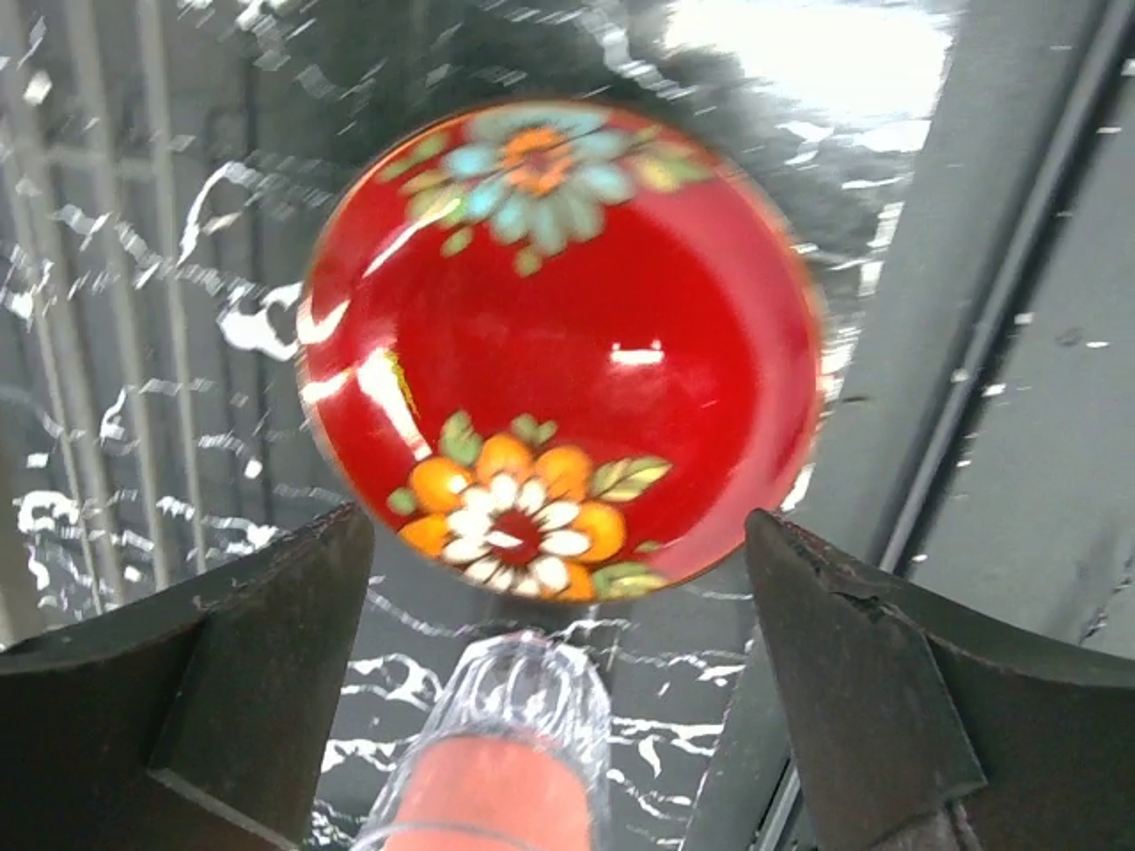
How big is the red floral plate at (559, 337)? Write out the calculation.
Actual size ≈ 15.3 cm
Opposite edges: (334, 213), (792, 487)
Apparent size = √((792 - 334)² + (487 - 213)²) = 534 px
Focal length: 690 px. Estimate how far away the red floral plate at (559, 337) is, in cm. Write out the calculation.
Depth = focal length × actual size / apparent size = 690 × 15.3 / 534 = 19.8 cm
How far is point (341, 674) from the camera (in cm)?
13.0
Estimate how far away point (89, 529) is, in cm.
28.8
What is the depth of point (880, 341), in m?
0.206
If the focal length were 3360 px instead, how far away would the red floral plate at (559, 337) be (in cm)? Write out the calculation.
Depth = focal length × actual size / apparent size = 3360 × 15.3 / 534 = 96.3 cm
